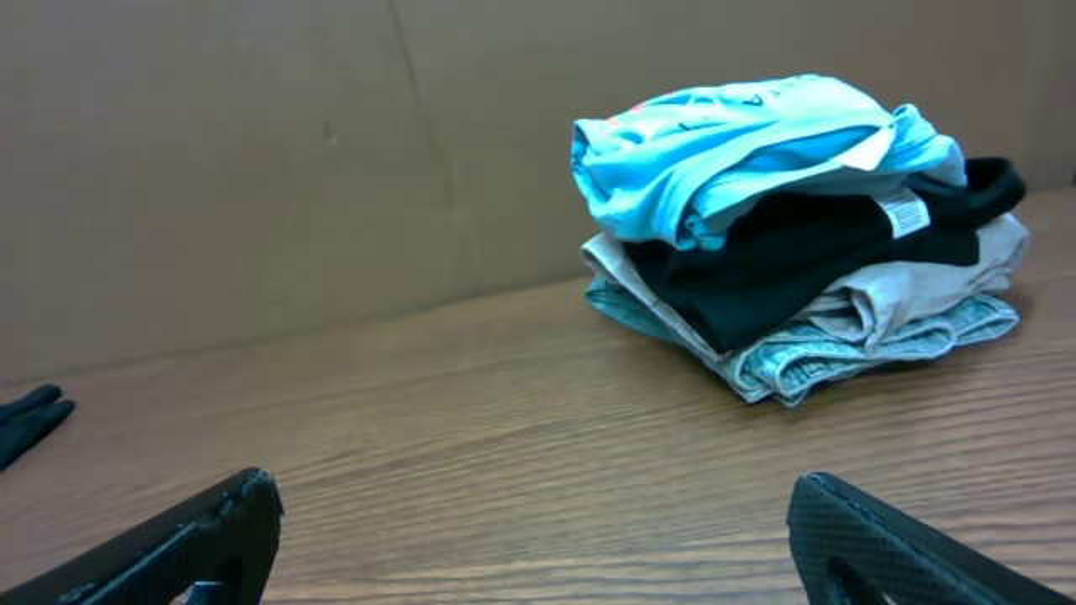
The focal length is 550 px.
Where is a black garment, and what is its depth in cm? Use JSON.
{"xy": [809, 237], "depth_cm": 33.1}
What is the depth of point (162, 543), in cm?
6.6
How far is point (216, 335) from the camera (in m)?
0.700
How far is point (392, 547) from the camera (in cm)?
33.7
